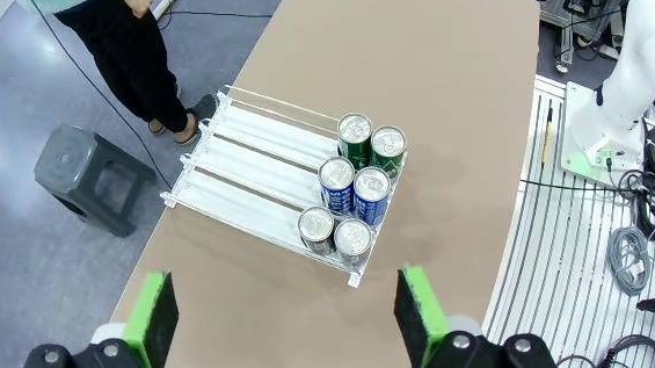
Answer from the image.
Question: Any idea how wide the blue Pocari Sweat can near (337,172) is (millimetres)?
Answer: ~44 millimetres

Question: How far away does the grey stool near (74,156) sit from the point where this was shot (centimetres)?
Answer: ~142.4 centimetres

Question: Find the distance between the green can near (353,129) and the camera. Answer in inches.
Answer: ~24.1 inches

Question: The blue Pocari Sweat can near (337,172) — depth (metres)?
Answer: ~0.585 metres

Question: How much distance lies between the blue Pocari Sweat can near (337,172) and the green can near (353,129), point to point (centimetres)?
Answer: ~7.3 centimetres

